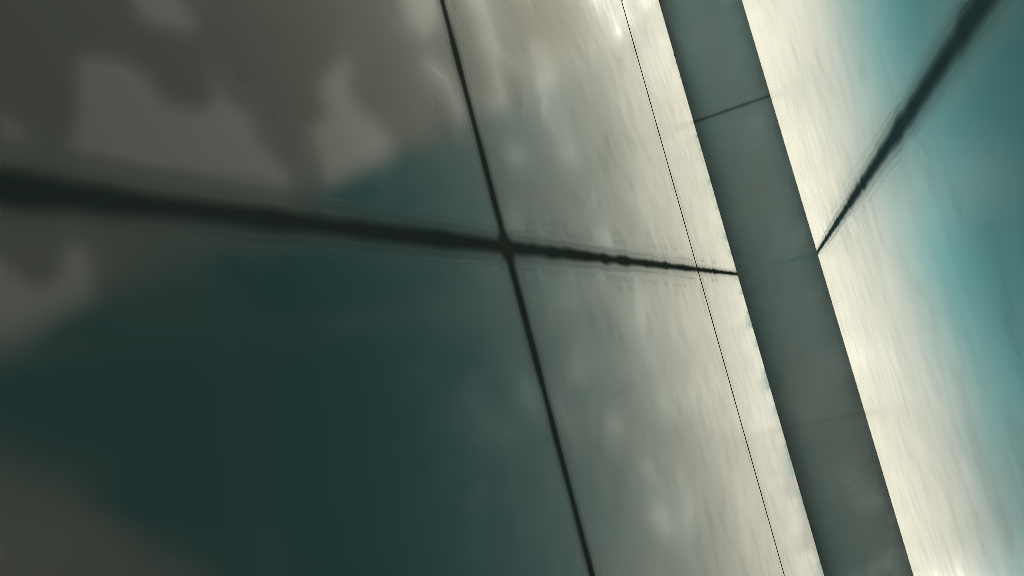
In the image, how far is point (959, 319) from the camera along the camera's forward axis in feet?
0.68

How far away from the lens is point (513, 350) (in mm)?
227

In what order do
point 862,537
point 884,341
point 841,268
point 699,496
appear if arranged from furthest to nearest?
point 862,537 > point 841,268 > point 884,341 > point 699,496

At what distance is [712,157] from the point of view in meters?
1.19

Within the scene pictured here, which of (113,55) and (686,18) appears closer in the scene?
(113,55)

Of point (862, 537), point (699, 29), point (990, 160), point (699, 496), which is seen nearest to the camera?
point (990, 160)

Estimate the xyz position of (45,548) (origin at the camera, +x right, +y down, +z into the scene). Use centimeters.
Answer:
(-5.1, 2.9, 8.3)

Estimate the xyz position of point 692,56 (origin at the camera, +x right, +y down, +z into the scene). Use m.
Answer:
(0.288, -0.369, 1.201)

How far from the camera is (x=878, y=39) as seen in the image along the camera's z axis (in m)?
0.21

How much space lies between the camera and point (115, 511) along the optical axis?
9.2 centimetres

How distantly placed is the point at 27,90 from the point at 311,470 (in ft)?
0.23

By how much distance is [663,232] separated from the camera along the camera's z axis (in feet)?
1.89

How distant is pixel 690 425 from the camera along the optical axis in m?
0.46

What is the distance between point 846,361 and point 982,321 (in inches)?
40.34

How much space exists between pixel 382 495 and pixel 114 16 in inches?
3.67

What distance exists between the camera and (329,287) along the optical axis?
147 mm

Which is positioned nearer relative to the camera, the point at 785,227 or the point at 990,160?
the point at 990,160

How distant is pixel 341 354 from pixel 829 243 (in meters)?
0.69

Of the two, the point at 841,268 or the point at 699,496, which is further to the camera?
the point at 841,268

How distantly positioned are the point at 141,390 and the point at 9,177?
0.03 metres

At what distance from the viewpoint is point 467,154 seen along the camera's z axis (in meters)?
0.24

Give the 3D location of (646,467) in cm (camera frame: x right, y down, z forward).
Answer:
(6.0, 8.0, 33.5)

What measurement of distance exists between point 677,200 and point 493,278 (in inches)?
20.43
